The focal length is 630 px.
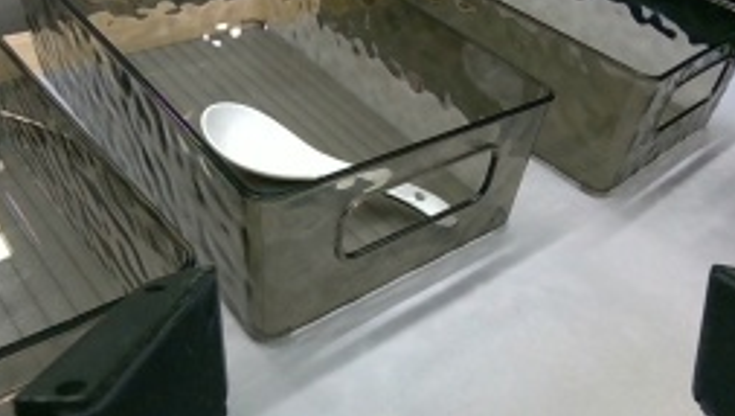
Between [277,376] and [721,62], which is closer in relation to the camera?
[277,376]

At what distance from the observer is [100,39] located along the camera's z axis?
0.28m

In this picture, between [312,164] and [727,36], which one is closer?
[312,164]

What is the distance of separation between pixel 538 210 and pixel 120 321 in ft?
0.94

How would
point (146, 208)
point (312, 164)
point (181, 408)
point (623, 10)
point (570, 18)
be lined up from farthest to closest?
point (570, 18) > point (623, 10) > point (312, 164) > point (146, 208) > point (181, 408)

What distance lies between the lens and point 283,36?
45.4 cm

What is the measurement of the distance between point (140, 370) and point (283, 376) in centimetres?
17.8

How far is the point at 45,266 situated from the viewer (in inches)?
10.63

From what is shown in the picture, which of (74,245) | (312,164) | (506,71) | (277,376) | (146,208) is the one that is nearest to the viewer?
(146,208)

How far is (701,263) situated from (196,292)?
30.7 centimetres

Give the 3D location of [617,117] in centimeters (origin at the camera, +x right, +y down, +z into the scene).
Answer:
(13.2, -4.8, 32.9)

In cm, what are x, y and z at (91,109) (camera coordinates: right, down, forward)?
(-13.7, -4.9, 32.9)

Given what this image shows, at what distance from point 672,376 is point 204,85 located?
30.5cm

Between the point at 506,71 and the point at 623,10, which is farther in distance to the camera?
the point at 623,10

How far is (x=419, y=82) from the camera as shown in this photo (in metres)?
0.35

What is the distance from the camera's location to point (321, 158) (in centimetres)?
32.9

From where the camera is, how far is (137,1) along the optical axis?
0.41m

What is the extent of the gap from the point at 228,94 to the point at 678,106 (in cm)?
26.5

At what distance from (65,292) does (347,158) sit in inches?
6.15

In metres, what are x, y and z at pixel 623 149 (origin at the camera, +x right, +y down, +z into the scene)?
(0.139, -0.031, 0.335)

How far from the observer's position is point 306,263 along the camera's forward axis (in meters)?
0.24

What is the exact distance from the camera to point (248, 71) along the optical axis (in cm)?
41.4

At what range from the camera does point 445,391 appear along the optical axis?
244 millimetres
